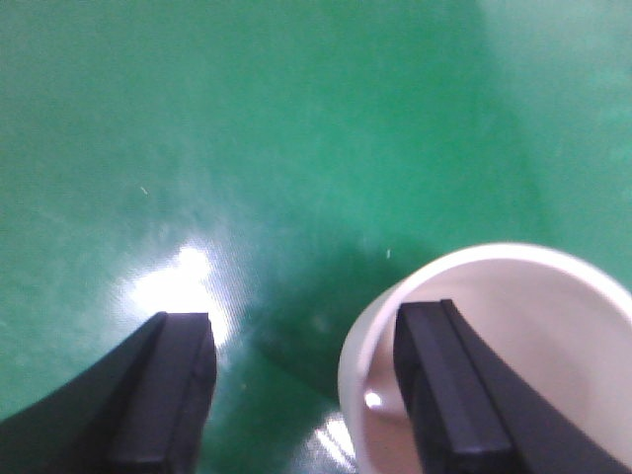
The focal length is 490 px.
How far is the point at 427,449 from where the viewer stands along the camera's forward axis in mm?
87

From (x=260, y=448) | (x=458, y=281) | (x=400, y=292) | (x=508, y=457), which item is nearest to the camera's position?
(x=508, y=457)

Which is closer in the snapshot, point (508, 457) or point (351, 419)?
point (508, 457)

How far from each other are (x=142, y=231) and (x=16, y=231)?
5.7 cm

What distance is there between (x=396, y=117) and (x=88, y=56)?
6.16 inches

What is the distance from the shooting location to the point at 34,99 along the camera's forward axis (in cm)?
23.9

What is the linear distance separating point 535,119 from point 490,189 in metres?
0.044

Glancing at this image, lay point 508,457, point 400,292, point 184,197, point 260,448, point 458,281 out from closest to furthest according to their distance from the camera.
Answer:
point 508,457
point 400,292
point 458,281
point 260,448
point 184,197

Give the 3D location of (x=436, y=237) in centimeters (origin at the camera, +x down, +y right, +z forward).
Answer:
(1.1, 6.2, 23.0)

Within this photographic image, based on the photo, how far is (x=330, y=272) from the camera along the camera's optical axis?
226mm

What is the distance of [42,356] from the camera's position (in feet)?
0.699

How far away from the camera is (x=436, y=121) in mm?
243

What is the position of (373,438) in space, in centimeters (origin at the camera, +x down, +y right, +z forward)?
(7.8, 2.4, 17.0)

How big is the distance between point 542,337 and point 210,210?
0.148 metres

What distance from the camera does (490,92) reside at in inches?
9.75

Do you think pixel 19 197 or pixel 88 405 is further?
pixel 19 197

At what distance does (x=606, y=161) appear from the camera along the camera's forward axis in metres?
0.241

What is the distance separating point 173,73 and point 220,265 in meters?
0.100

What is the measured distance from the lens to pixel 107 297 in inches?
8.64

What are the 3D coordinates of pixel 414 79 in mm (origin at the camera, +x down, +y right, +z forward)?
(-68, 55, 248)

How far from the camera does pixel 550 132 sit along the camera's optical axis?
24.4 centimetres

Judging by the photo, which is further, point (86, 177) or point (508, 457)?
point (86, 177)

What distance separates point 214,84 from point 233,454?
0.563 ft
